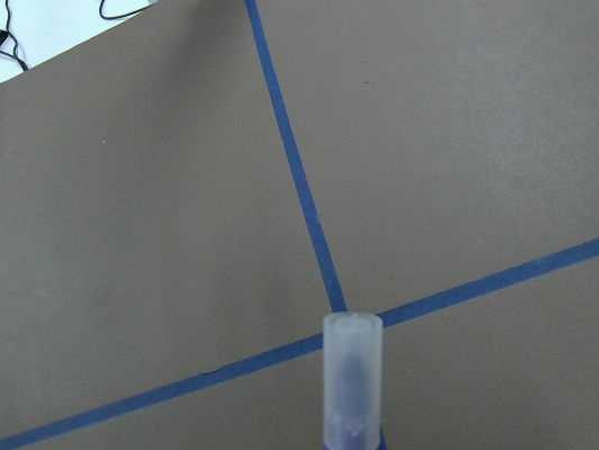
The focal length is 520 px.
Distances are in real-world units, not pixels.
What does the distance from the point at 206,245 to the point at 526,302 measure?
22.6 centimetres

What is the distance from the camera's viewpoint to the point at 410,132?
0.38 m

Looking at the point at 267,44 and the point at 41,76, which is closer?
the point at 267,44

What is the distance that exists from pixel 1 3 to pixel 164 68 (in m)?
0.57

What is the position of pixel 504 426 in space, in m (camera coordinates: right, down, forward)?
(0.110, 0.108, 0.280)

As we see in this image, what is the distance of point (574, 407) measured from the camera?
0.27m

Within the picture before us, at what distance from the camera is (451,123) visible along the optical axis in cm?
37.6

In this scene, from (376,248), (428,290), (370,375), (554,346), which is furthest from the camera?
(376,248)

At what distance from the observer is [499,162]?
35.0 centimetres

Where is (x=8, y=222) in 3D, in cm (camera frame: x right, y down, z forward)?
(-26.8, -0.2, 48.3)

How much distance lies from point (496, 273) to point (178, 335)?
218 millimetres

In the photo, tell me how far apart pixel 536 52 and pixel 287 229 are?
0.23 m

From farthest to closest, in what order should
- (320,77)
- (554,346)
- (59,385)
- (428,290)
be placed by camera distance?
(320,77) → (59,385) → (428,290) → (554,346)

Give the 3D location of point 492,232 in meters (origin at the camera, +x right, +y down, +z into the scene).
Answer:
(0.123, 0.005, 0.330)

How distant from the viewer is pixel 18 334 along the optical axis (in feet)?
1.37

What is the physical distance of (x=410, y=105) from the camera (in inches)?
15.56

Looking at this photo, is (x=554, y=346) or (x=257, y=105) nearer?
(x=554, y=346)

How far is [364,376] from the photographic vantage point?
0.454ft

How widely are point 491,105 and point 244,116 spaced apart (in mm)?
200

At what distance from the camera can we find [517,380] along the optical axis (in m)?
0.29

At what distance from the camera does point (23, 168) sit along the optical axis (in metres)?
0.51

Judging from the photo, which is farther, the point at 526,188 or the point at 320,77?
the point at 320,77

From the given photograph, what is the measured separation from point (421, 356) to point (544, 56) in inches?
9.33
